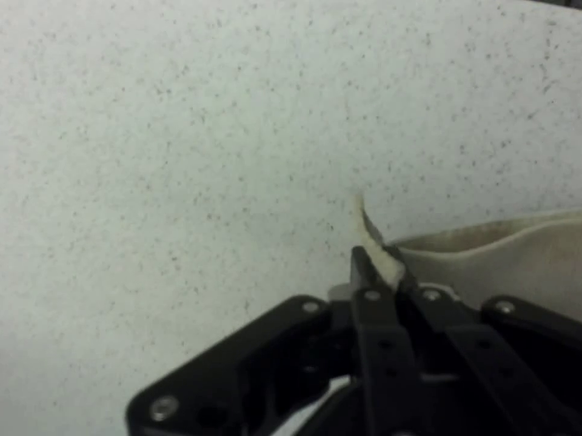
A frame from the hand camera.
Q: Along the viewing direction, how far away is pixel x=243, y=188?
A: 23.5 centimetres.
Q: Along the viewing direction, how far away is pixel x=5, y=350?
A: 31.1 centimetres.
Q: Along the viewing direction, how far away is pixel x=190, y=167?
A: 23.9 centimetres.
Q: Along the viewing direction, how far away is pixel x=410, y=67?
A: 20.0 centimetres.
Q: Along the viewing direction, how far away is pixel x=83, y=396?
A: 30.6 centimetres.
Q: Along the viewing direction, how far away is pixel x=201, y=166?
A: 23.7 centimetres.
